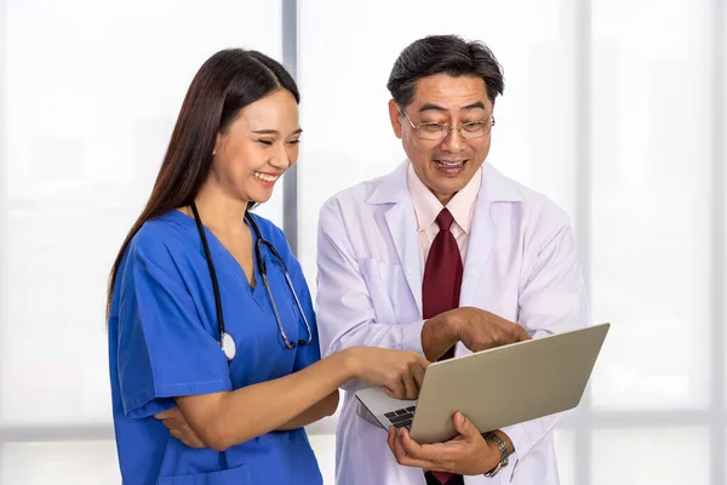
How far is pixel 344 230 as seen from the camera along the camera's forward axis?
196 centimetres

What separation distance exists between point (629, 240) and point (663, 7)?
1004 mm

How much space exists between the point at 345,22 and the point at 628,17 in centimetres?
121

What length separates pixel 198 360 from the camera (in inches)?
53.9

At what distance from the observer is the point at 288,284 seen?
1.64m

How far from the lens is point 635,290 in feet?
12.6

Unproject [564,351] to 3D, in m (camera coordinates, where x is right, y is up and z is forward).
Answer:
(0.32, -0.17, 1.43)

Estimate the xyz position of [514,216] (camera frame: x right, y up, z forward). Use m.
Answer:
(0.33, 0.06, 1.96)

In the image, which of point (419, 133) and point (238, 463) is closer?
point (238, 463)

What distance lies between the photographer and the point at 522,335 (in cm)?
164

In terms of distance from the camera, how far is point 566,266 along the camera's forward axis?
1.89 metres

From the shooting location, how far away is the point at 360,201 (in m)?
2.00

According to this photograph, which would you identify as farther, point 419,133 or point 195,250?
point 419,133

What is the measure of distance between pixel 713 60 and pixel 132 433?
10.5 ft

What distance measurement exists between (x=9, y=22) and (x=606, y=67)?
2.46 m

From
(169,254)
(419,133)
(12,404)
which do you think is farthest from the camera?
(12,404)

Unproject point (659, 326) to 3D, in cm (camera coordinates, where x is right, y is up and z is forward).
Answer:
(129, -37, 387)

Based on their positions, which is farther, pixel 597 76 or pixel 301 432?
pixel 597 76

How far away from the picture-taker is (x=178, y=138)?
1.45m

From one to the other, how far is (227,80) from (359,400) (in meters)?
0.67

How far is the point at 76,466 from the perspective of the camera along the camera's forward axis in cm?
366

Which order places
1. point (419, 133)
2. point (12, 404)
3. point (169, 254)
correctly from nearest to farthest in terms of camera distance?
point (169, 254)
point (419, 133)
point (12, 404)

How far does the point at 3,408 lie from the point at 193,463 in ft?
8.36
